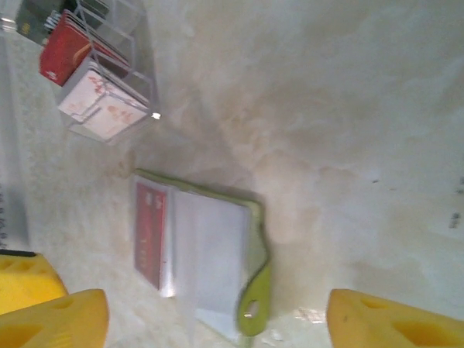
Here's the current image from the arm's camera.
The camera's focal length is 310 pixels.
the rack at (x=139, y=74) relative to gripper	63 mm to the left, then 49 mm up, then 200 mm forward
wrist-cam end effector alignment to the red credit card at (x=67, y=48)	120 mm to the left, then 69 mm up
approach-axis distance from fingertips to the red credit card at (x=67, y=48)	200 mm
